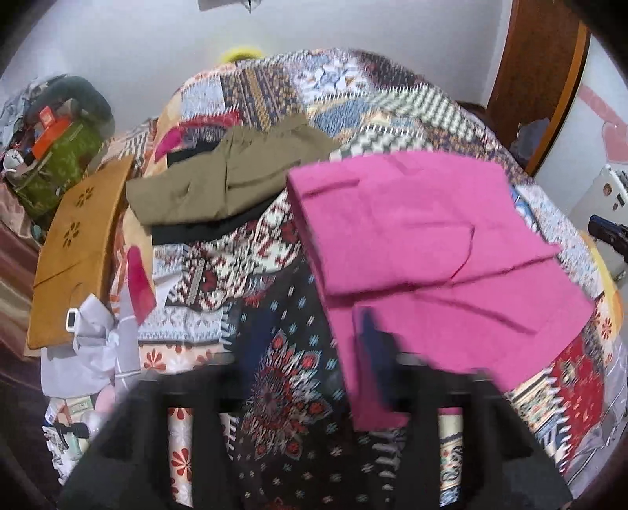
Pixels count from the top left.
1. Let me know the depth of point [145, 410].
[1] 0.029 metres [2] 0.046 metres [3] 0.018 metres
2
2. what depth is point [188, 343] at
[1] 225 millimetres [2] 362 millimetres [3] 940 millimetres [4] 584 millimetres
1
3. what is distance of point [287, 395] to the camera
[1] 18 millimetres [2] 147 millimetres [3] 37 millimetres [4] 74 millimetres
2
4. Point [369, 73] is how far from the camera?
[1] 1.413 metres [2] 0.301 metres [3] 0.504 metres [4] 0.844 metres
3
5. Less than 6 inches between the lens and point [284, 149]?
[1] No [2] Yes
1
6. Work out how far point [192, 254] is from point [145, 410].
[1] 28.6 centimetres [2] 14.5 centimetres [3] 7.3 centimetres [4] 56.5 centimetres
1
